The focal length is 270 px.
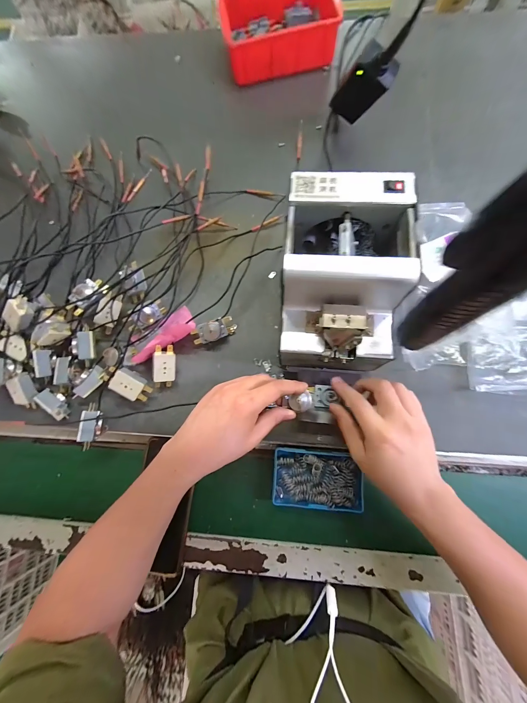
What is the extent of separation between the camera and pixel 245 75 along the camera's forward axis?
0.484 meters

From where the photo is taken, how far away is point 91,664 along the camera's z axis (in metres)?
0.221

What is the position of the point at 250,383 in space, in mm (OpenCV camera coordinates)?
(-14, 34, 284)

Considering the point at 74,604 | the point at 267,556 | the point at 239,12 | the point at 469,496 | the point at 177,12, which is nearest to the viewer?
the point at 74,604

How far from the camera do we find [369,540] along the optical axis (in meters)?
0.346

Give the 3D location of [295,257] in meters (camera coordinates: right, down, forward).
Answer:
(0.031, -0.091, 0.257)

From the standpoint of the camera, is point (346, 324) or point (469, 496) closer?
point (346, 324)

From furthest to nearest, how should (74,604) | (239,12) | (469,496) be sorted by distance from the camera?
(239,12), (469,496), (74,604)

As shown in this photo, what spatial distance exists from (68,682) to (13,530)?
0.841 feet

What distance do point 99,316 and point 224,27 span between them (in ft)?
1.762

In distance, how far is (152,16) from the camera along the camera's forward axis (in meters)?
1.103

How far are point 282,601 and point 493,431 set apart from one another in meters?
0.340

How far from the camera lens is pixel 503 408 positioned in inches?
12.99

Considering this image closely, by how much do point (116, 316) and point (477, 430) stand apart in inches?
19.83

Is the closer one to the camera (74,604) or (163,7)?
(74,604)

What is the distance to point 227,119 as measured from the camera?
531mm

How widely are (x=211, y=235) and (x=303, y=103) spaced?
1.137ft

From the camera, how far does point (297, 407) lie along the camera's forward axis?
0.999ft

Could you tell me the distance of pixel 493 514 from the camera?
39.8cm

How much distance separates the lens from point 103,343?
0.401 meters

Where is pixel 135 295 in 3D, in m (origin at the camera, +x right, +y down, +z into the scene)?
(-0.199, -0.087, 0.412)

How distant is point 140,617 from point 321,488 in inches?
36.04

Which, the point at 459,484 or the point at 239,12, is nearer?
the point at 459,484
